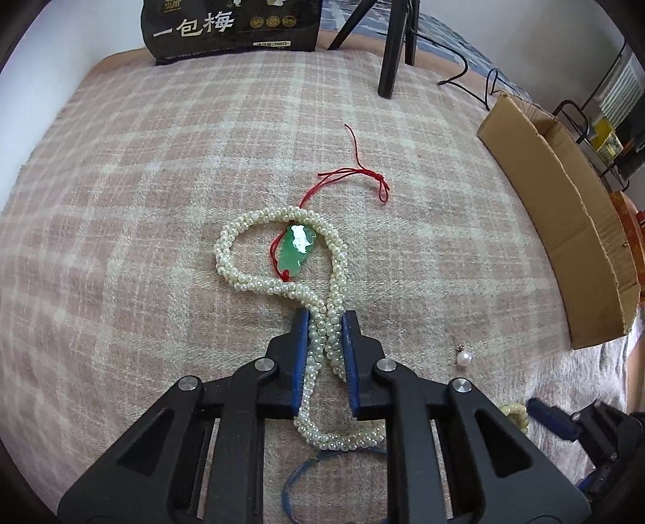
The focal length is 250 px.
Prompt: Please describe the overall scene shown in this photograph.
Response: A plaid cloth in beige and white covers a surface on which a strand of white beads lies in a twisted loop, together with a green pendant on a red cord. Black gripper jaws reach in from the bottom of the view. An open cardboard box stands on the right, and a black package with Chinese characters lies near the top.

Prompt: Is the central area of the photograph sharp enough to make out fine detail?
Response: Yes, the central area is in clear focus and evenly lit.

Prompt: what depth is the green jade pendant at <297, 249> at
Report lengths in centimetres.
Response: 13.1 cm

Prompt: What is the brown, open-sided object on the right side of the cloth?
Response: A cardboard box.

